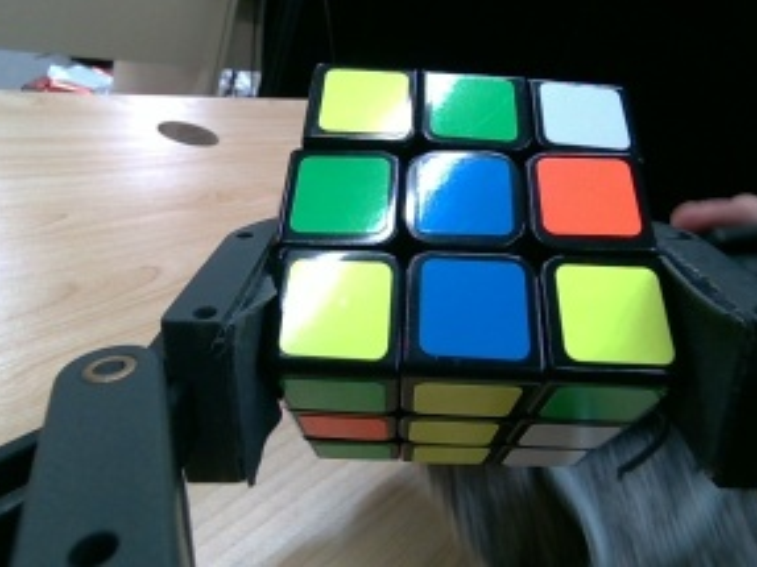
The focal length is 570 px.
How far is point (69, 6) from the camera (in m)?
1.469
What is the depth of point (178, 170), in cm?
41.1
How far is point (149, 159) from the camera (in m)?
0.409
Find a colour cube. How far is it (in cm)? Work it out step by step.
Pixel: (473, 349)
Edge pixels: (276, 258), (660, 278)
Apparent size = √((660 - 276)² + (278 - 258)²) = 385 px
True size ≈ 5.7 cm
Depth = focal length · true size / apparent size = 570 · 5.7 / 385 = 8.4 cm
